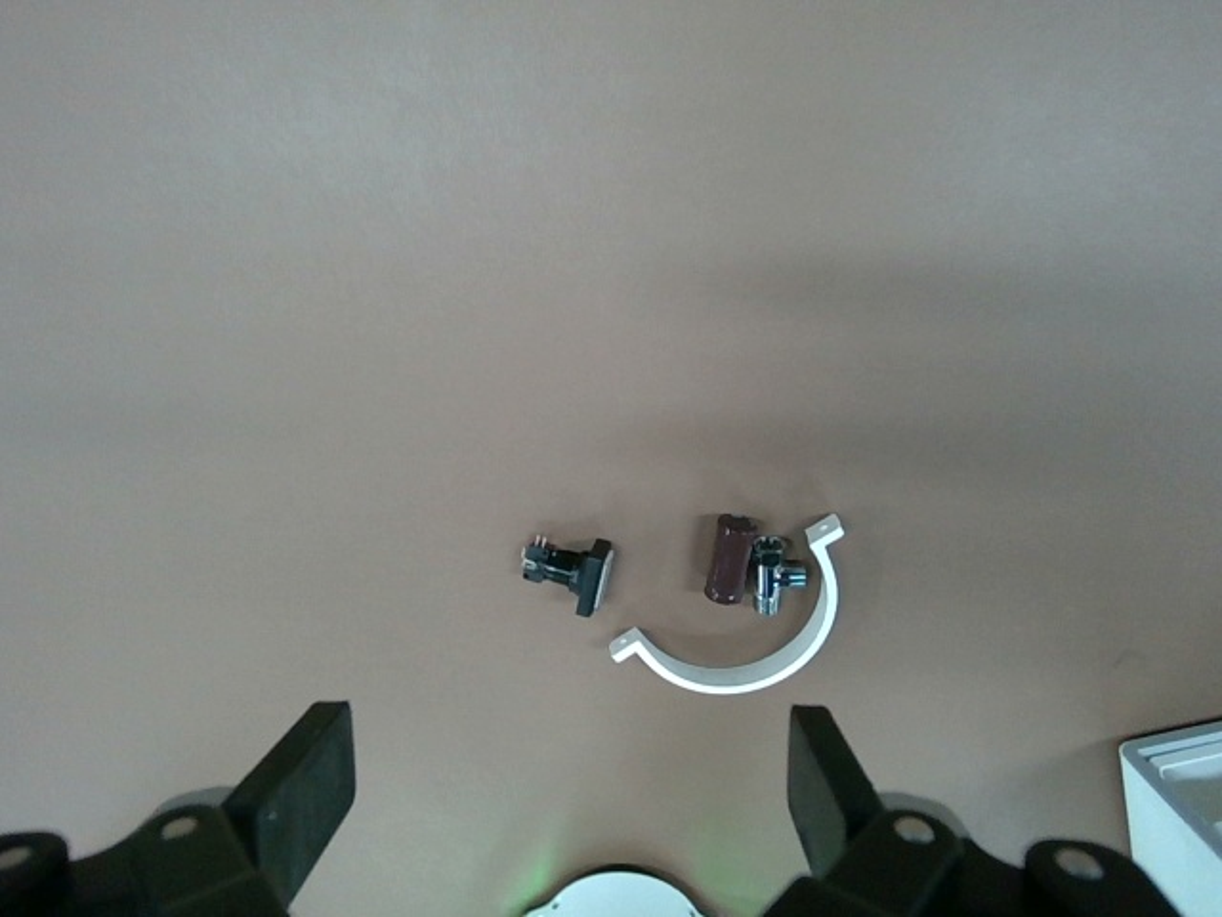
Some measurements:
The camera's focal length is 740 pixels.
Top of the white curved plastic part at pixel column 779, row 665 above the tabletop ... 18 mm
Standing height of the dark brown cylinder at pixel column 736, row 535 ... 26 mm
